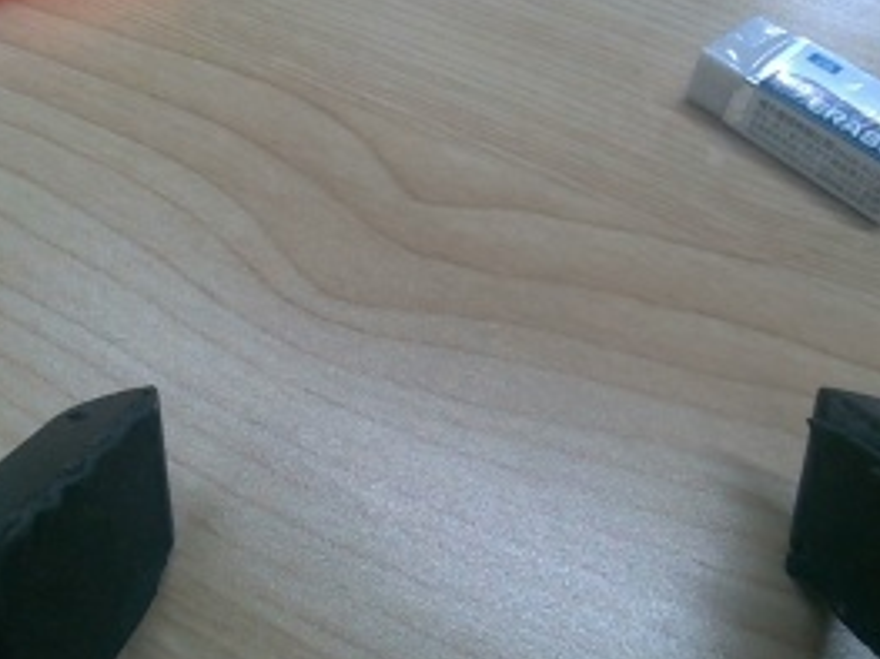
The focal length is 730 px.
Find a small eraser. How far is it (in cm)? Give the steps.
Pixel: (844, 125)
Edge pixels: (792, 164), (852, 64)
Size in pixels = √((852 − 792)² + (164 − 64)²) = 117 px
True size ≈ 2.0 cm
Depth = focal length × true size / size in pixels = 730 × 2.0 / 117 = 12.5 cm
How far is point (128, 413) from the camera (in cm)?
8.0
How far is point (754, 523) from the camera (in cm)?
10.1
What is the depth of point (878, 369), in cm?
11.2
